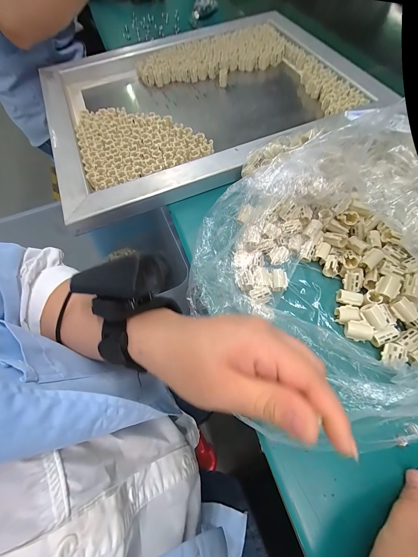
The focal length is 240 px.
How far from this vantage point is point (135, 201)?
0.303 m

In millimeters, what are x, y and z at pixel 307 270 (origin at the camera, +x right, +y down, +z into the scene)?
(112, -9, 274)

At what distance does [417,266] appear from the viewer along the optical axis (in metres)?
0.239

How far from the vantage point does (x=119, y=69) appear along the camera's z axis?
1.547ft

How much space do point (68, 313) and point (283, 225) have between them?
234mm

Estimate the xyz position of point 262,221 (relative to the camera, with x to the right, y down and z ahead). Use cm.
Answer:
(5.6, -6.1, 25.6)

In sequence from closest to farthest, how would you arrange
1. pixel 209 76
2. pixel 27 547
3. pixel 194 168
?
pixel 27 547, pixel 194 168, pixel 209 76

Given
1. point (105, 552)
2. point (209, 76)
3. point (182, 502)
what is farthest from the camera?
point (209, 76)

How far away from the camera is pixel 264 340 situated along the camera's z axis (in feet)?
0.453

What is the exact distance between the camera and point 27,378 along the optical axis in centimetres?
15.9

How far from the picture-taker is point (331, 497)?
0.186 m

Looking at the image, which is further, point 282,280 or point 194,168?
point 194,168

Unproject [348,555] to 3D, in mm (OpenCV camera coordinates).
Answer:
(100, 198, 172)

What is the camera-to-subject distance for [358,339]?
234 mm

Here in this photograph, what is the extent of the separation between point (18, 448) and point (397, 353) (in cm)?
28.5

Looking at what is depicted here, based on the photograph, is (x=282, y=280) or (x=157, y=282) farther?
(x=282, y=280)

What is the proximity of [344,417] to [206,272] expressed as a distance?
7.06 inches

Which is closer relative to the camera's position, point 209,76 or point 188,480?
point 188,480

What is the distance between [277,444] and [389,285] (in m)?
0.180

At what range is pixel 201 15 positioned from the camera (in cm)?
56.1

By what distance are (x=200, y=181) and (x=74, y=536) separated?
33.0 centimetres

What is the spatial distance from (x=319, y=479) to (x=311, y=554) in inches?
1.77

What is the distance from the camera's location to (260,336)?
140 millimetres
